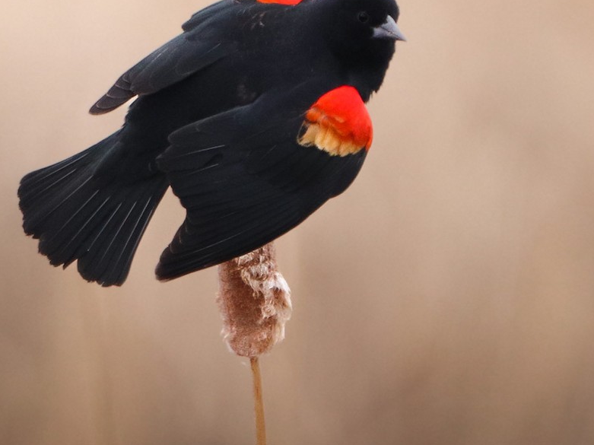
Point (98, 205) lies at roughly 0.55 m from the camera.
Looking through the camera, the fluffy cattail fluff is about 0.52 m away.
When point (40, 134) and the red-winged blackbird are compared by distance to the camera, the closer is the red-winged blackbird.
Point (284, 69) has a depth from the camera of 0.56 m.
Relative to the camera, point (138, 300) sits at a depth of 0.79 m.
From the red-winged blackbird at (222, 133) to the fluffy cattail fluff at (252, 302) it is 0.08 m.
